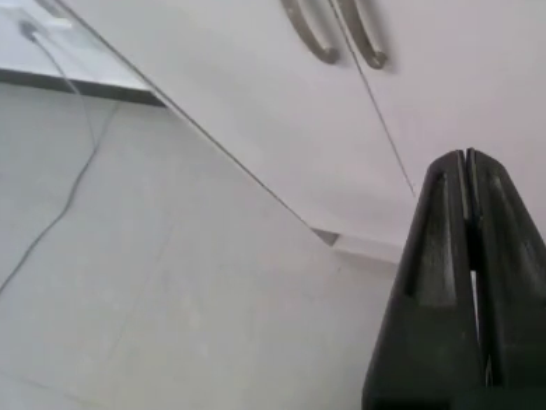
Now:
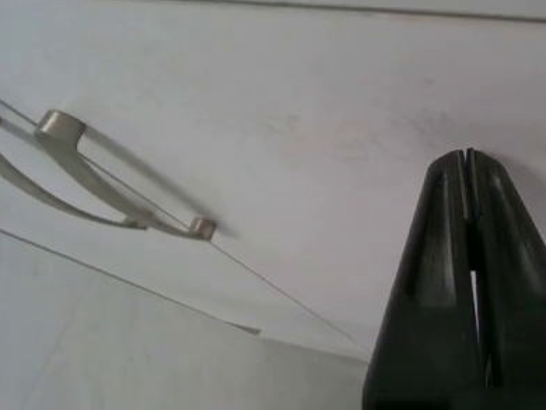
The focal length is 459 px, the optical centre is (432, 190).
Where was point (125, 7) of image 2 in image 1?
out of view
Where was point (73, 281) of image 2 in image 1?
[174, 202]
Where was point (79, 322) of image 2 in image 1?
[181, 234]
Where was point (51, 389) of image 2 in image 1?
[163, 286]
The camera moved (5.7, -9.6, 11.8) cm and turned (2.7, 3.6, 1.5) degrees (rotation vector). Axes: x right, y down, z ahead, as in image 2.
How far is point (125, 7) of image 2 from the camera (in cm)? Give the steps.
Match in image 1: out of view, so can't triangulate
Depth: about 10.9 cm
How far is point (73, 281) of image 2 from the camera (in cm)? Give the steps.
Match in image 1: (174, 202)
Lens distortion: small
Corrected for the turn = (174, 202) rotated by (-2.7, -3.6, -1.5) degrees = (135, 232)
Parallax in x = 135 - 73 = 62 px
Pixels from centre = 135 - 432 = -297 px
Depth = (focal length * move right - pixels from centre * move ahead) / parallax = (459 * 5.7 - (-297) * 11.8) / 62 = (2616.3 - (-3504.6)) / 62 = 6120.9 / 62 = 98.7 cm
